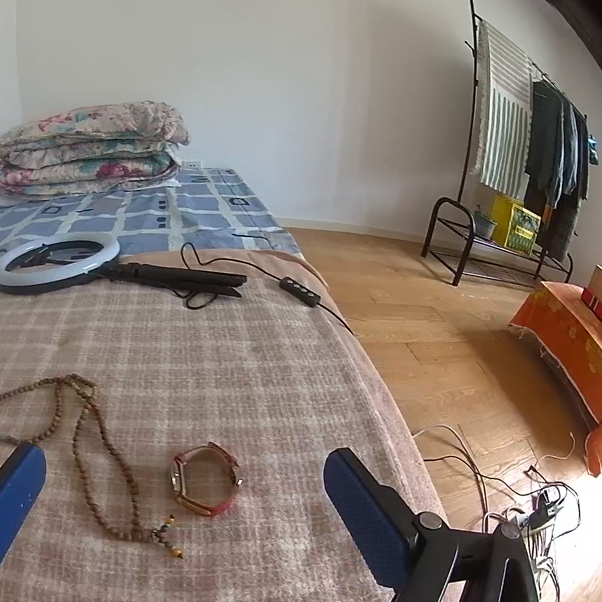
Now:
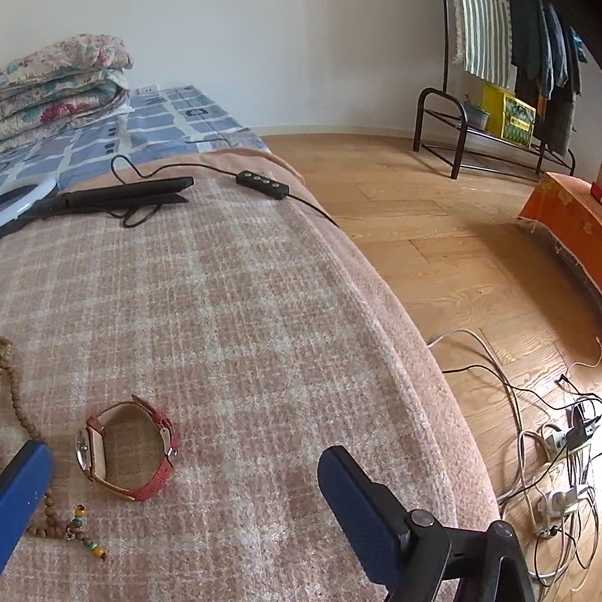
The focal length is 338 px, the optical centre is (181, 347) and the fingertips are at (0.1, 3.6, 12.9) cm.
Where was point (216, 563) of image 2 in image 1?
[264, 561]
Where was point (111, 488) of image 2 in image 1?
[197, 505]
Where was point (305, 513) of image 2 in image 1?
[322, 533]
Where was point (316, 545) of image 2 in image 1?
[329, 554]
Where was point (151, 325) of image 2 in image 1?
[217, 394]
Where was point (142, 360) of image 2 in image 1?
[212, 418]
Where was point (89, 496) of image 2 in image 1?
[169, 511]
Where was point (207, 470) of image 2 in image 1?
[257, 499]
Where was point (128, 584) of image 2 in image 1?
[199, 576]
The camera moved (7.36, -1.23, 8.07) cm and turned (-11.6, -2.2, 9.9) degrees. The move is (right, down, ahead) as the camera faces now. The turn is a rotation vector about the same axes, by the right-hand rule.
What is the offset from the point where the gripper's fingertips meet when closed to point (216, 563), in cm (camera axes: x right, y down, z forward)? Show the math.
Match in image 1: (264, 561)
Lens distortion: too large to triangulate
Estimated depth ~ 14.8 cm
Right of the camera ~ 1.8 cm
Down from the camera ~ 11.1 cm
From the fingertips = (right, down, depth) - fingertips = (1.8, 11.1, 14.8) - (0.1, 3.6, 12.9) = (1.7, 7.5, 1.9) cm
Between the fingers? no
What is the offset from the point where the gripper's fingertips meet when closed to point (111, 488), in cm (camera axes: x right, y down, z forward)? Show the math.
Match in image 1: (197, 505)
Lens distortion: too large to triangulate
Estimated depth ~ 16.8 cm
Right of the camera ~ -3.7 cm
Down from the camera ~ 7.6 cm
From the fingertips = (right, down, depth) - fingertips = (-3.7, 7.6, 16.8) - (0.1, 3.6, 12.9) = (-3.8, 4.0, 3.9) cm
Between the fingers? no
